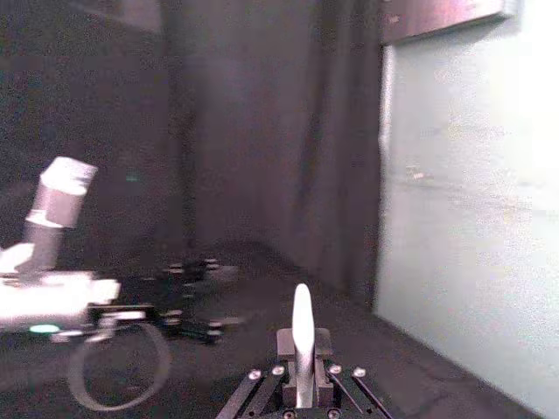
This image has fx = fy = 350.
Tell me the distance from the viewpoint to the spot at column 68, row 206.
26 cm
Tell me the distance from the viewpoint to the spot at column 526, row 270.
62 cm
Tell me the distance from the viewpoint to the spot at column 160, row 370.
42 cm
Tell me the distance from the viewpoint to the spot at column 176, row 148.
76 cm
